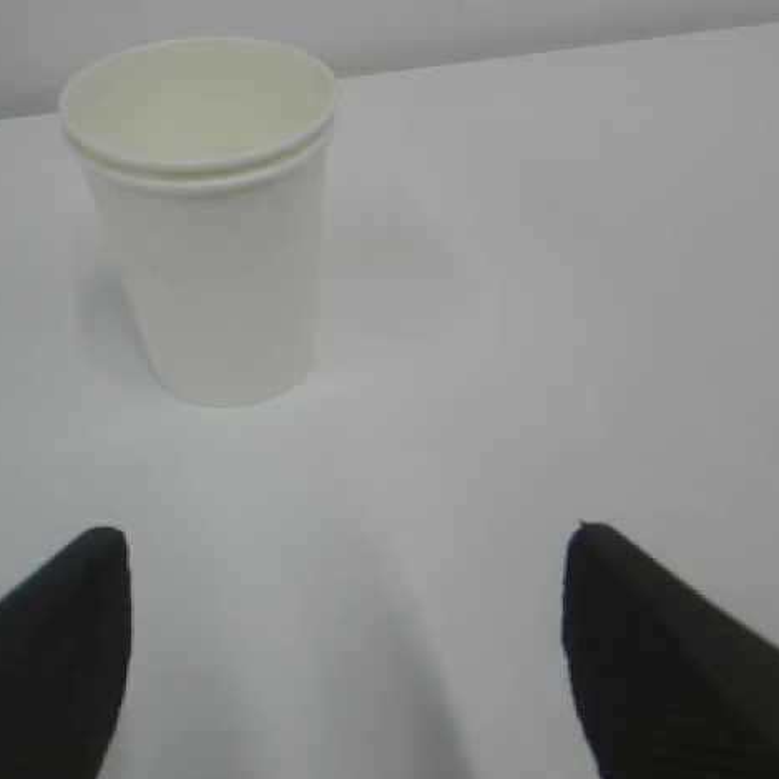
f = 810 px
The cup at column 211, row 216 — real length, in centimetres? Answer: ~10.1 cm.
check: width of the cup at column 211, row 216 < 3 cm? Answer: No.
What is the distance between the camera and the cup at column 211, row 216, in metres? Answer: ~0.193 m.
